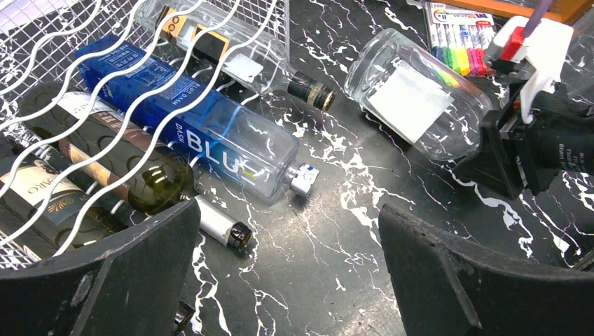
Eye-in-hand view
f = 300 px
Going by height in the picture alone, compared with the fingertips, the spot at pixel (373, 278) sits lower.
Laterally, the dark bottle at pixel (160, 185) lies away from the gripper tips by 132 millimeters to the left.
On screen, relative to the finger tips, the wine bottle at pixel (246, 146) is higher.
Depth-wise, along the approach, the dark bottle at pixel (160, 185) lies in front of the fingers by 103 millimeters.
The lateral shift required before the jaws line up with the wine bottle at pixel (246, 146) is 45 millimeters to the left.
